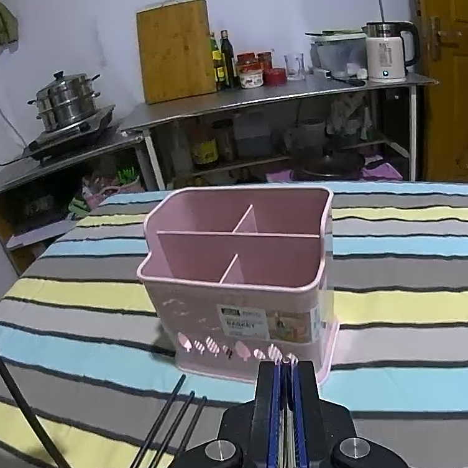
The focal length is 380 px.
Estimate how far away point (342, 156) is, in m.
1.507
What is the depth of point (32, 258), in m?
1.428
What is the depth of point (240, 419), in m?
0.093
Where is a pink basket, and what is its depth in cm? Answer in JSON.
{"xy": [234, 268], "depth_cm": 29.6}
